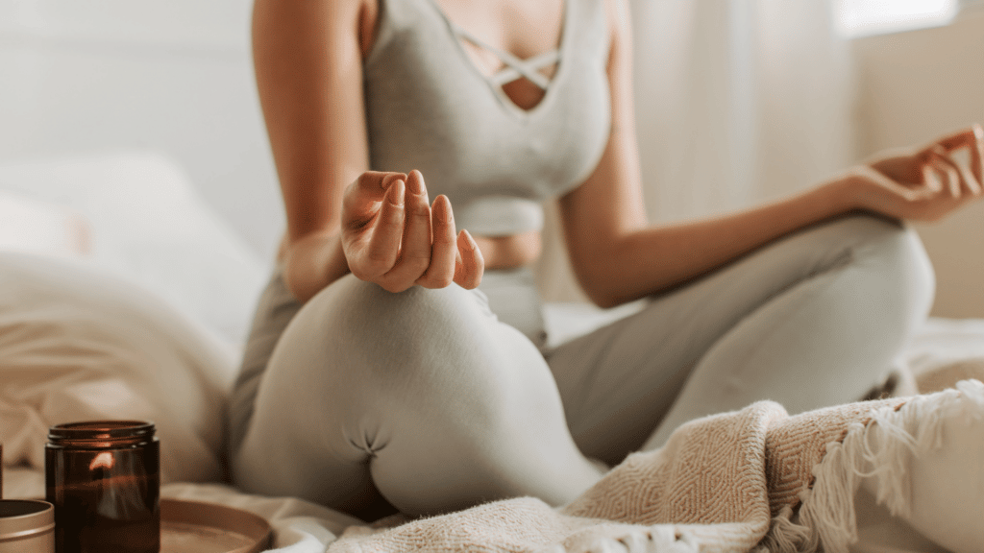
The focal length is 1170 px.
**Question:** Please report the distance between the lens and the small glass jar at (105, 486). Tell me briefly.
**Answer:** The depth of the small glass jar at (105, 486) is 77.1 cm.

**Question:** Estimate the small glass jar at (105, 486)'s real width, not how big it looks in the image. Tell me briefly.
**Answer:** The real-world width of the small glass jar at (105, 486) is close to 7.5 cm.

